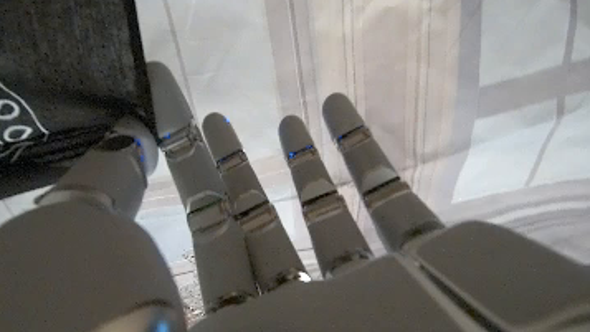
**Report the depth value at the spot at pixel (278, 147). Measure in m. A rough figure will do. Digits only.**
0.36

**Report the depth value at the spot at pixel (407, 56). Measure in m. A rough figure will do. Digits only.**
0.36

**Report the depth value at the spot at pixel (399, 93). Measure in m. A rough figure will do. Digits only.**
0.37

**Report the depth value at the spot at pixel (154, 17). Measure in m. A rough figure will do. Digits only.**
0.29

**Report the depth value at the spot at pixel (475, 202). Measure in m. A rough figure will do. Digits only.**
0.47

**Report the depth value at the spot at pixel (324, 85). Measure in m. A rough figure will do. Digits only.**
0.35

